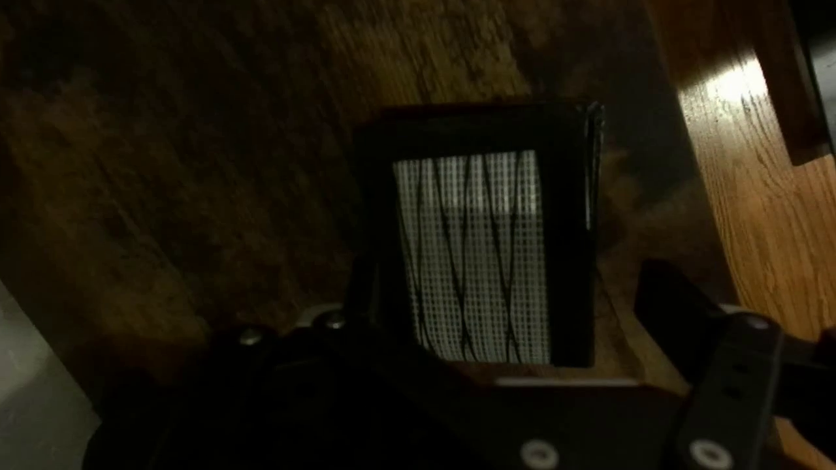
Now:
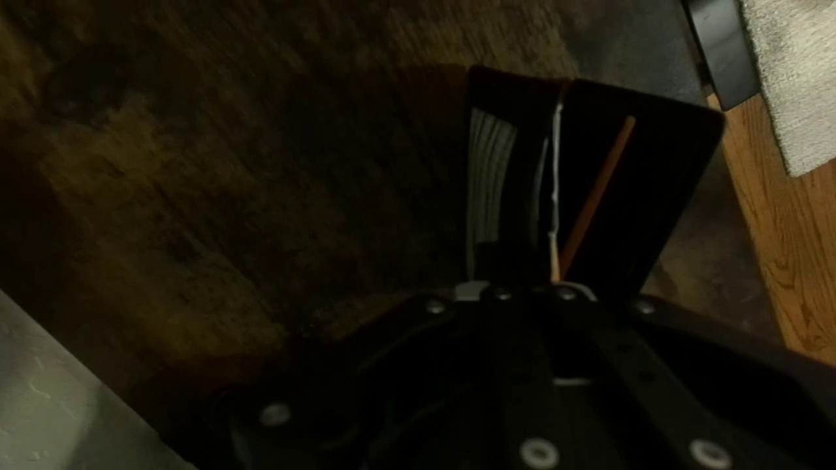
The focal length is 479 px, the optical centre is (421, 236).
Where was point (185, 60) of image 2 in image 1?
[127, 40]
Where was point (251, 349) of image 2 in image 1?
[175, 337]
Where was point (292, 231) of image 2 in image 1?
[219, 226]
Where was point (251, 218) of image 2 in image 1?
[180, 206]
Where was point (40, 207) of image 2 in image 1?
[0, 165]
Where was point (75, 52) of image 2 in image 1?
[34, 23]
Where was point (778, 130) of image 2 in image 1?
out of view
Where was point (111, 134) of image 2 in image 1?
[61, 105]
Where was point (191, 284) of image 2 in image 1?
[124, 261]
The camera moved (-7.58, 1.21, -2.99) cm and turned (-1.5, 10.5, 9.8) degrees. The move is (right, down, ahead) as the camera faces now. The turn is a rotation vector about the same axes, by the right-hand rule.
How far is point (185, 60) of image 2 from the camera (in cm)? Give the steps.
Same point in image 1: (127, 40)
Lens distortion: small
Without the rotation = (127, 40) rotated by (1.5, -10.5, -9.8) degrees = (-53, 64)
Parallax in x = -53 − 185 = -238 px
Pixels from centre = -53 − 421 = -474 px
Depth = (focal length × move right − pixels from centre × move ahead) ÷ parallax = (479 × (-7.58) − (-474) × (-2.99)) ÷ (-238) = (-3630.82 − 1417.26) ÷ (-238) = -5048.08 ÷ (-238) = 21.2 cm
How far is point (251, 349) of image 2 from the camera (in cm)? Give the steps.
Same point in image 1: (175, 337)
Lens distortion: small
Without the rotation = (175, 337) rotated by (1.5, -10.5, -9.8) degrees = (77, 388)
Parallax in x = 77 − 251 = -174 px
Pixels from centre = 77 − 421 = -344 px
Depth = (focal length × move right − pixels from centre × move ahead) ÷ parallax = (479 × (-7.58) − (-344) × (-2.99)) ÷ (-174) = (-3630.82 − 1028.56) ÷ (-174) = -4659.38 ÷ (-174) = 26.8 cm
